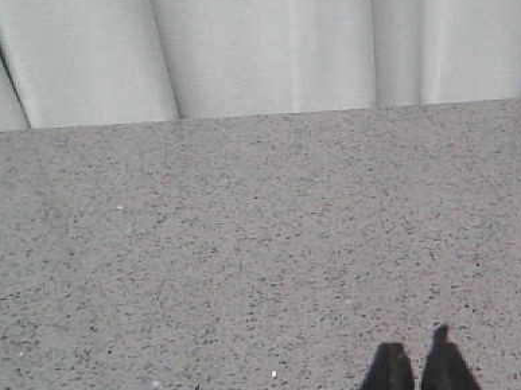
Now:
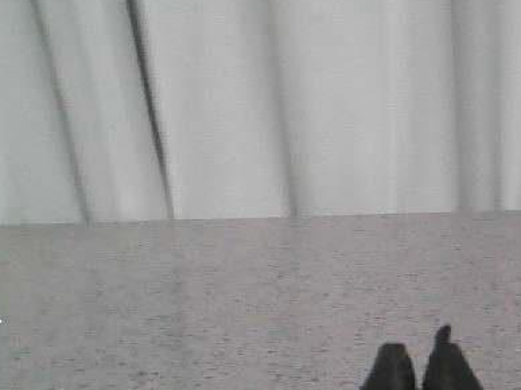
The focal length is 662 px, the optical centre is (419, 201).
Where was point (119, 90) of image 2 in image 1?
out of view
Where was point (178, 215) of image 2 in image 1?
[35, 123]
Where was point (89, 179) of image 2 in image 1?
out of view
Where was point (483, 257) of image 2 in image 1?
[399, 181]
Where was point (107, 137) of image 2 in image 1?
out of view
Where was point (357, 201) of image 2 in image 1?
[255, 95]
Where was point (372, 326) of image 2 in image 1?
[268, 296]
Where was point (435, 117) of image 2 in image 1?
[341, 1]
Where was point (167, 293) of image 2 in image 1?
[25, 253]
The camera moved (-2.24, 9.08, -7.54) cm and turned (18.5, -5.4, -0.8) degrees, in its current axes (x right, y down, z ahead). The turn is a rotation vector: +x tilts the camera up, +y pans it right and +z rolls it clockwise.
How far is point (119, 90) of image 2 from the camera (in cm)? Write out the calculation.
Same point in image 1: out of view, so can't triangulate
Estimated depth: about 55.4 cm
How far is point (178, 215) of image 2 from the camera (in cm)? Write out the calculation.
Same point in image 1: (35, 123)
Lens distortion: small
Corrected for the turn = (35, 123) rotated by (-18.5, 5.4, 0.8) degrees = (110, 333)
Disparity in y = 333 - 215 = 118 px
Pixels from centre = 333 - 201 = 132 px
Depth = (focal length * move down - pixels from centre * move ahead) / disparity = (662 * 9.08 - 132 * (-7.54)) / 118 = (6010.96 - (-995.28)) / 118 = 7006.24 / 118 = 59.4 cm
